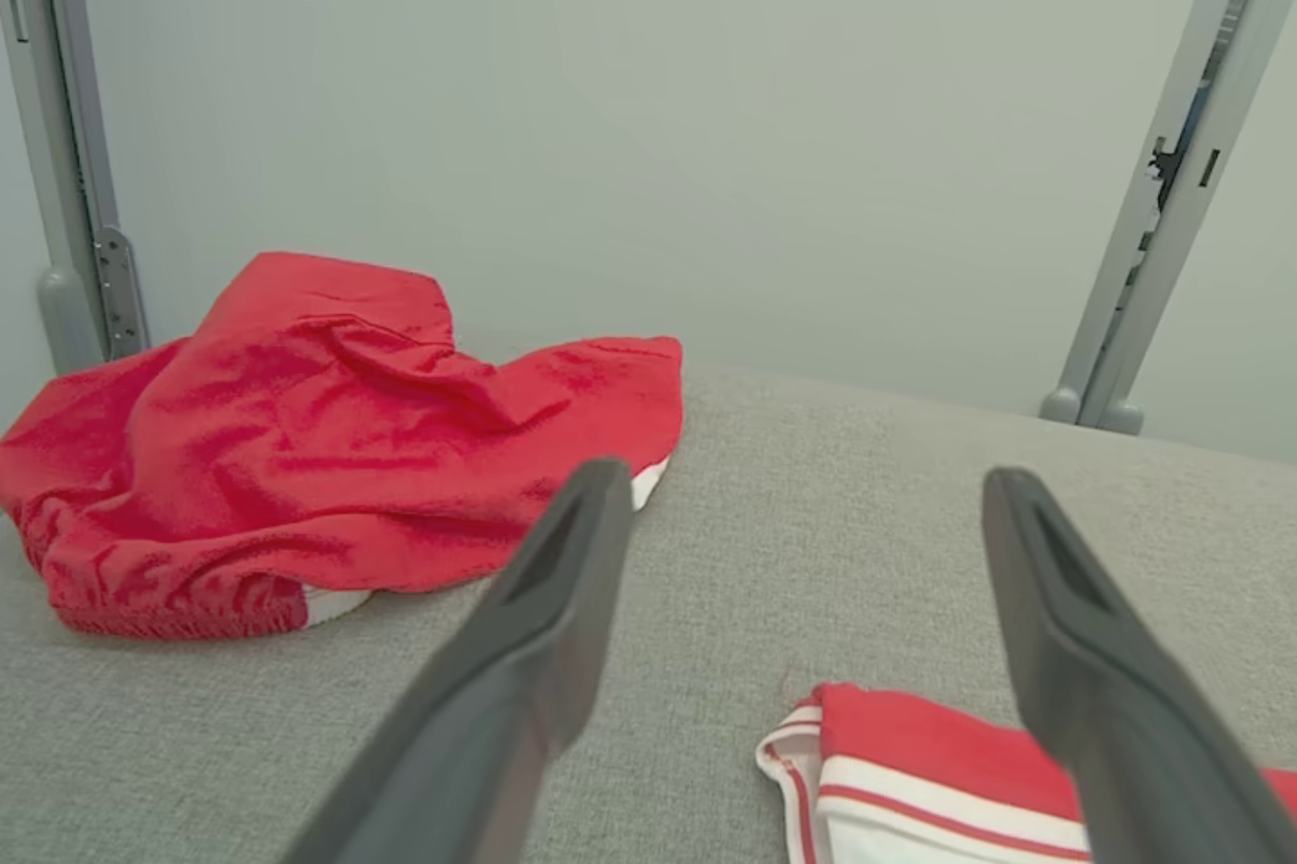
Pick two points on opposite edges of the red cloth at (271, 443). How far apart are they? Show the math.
Real size ≈ 26.3 cm
Edges: (11, 517), (639, 339)
Apparent size = √((639 - 11)² + (517 - 339)²) = 653 px
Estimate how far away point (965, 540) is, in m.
0.394
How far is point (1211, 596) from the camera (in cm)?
38.8
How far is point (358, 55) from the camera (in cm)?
78.2
